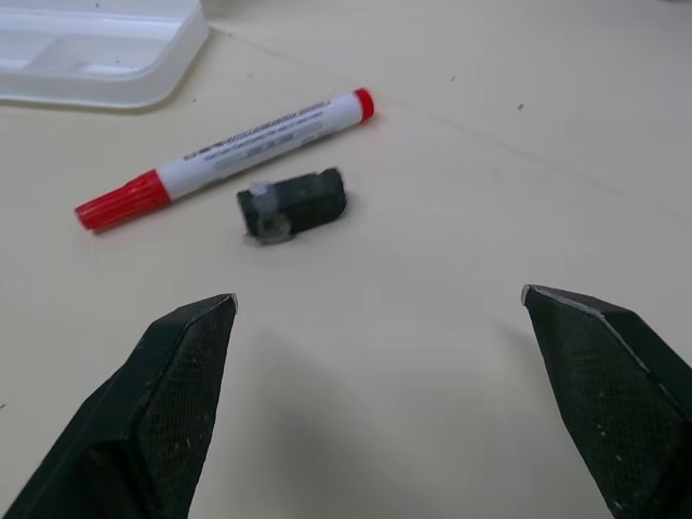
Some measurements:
> How far is the marker at x=228, y=159 located from the small dark grey cap at x=294, y=204? Answer in inches. Leave out the unit.
1.5
> What is the true 3D distance from the spot at x=336, y=82 to the spot at x=599, y=426? Answer in inches. Leave out the unit.
7.4
> Which object has the greater depth, the marker at x=228, y=159 or the spot at x=602, y=311?
marker at x=228, y=159
> The spot at x=599, y=426: more than 1.3 inches from the lens or not?
yes
> hey which is further back, the spot at x=567, y=347 or the small dark grey cap at x=294, y=204
small dark grey cap at x=294, y=204
> Seen from the camera, which is farther off, the spot at x=95, y=123 or the spot at x=158, y=176?
spot at x=95, y=123
> How far apart are the spot at x=158, y=176 and the spot at x=95, y=123 in real space, point to point? Answer in inches. Leave out the unit.
2.6
